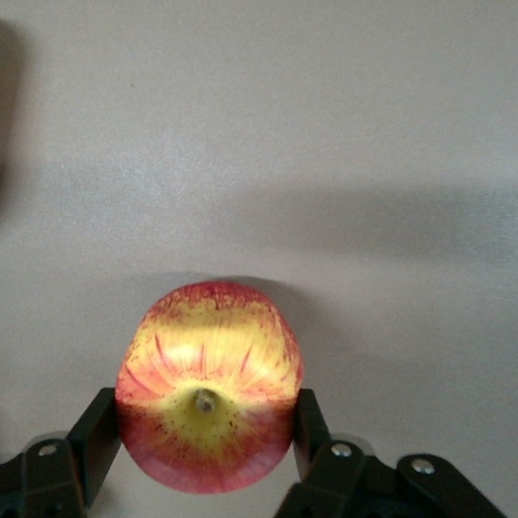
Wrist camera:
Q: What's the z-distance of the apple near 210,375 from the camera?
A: 13.1 centimetres.
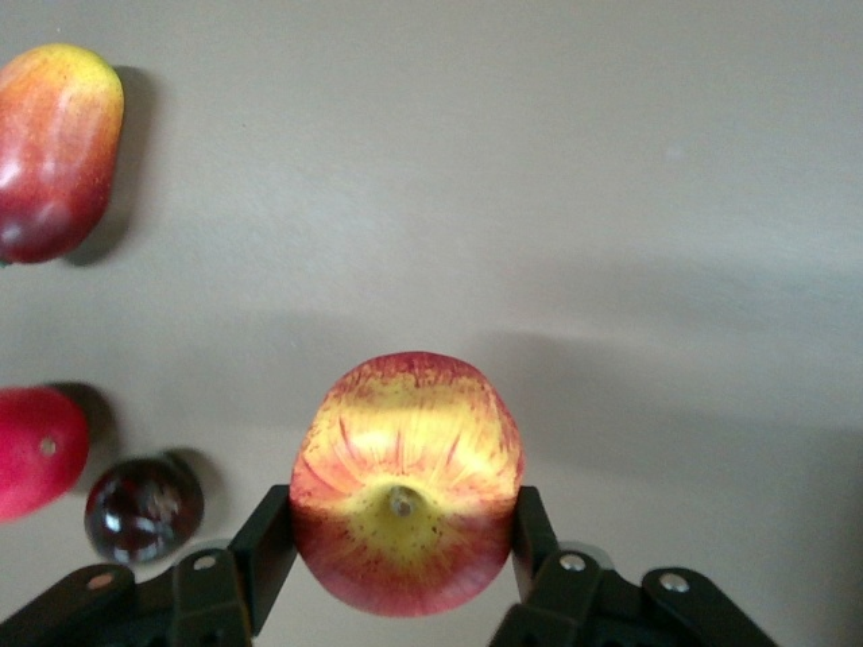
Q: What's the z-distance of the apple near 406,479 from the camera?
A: 13.0 centimetres.
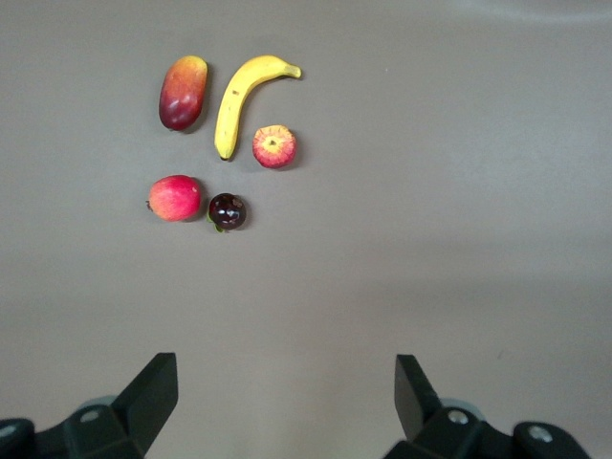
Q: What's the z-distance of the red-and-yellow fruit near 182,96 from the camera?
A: 57.2 centimetres.
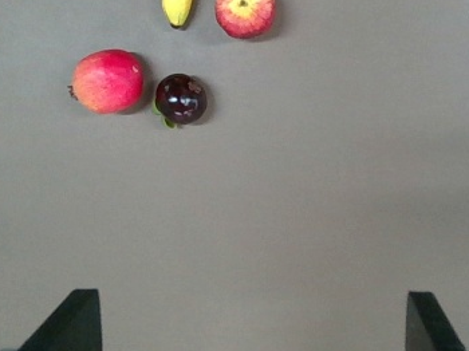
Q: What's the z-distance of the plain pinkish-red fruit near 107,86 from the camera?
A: 58.6 centimetres.
